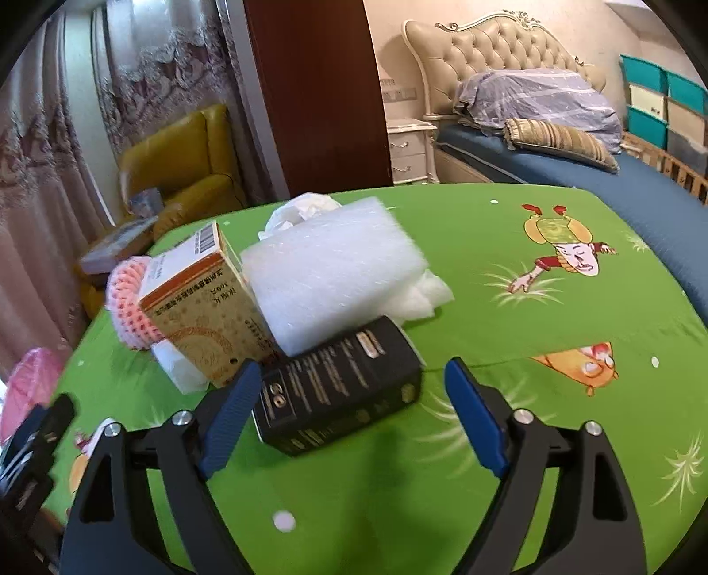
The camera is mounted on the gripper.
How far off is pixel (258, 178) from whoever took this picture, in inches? About 60.6 in.
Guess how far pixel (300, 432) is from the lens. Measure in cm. About 11.3 cm.
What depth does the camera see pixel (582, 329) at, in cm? About 15.0 cm.
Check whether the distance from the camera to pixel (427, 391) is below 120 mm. No.
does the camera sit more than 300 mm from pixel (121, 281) No.
